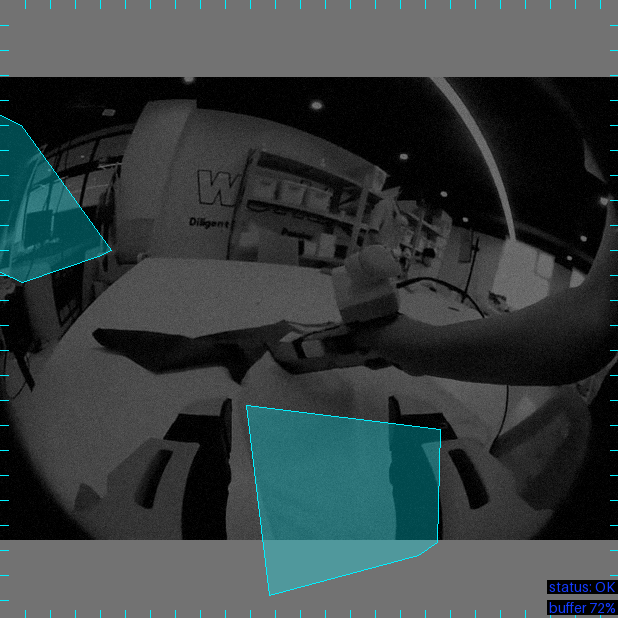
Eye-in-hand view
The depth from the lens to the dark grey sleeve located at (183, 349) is 254 mm.
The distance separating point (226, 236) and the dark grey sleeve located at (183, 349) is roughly 2502 mm.
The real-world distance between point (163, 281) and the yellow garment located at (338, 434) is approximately 656 mm.
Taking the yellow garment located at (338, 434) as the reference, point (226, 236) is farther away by 2151 mm.
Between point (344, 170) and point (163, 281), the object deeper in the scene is point (344, 170).
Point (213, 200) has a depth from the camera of 2080 mm.
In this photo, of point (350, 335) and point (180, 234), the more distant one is point (180, 234).
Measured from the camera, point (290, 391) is 261 mm away.
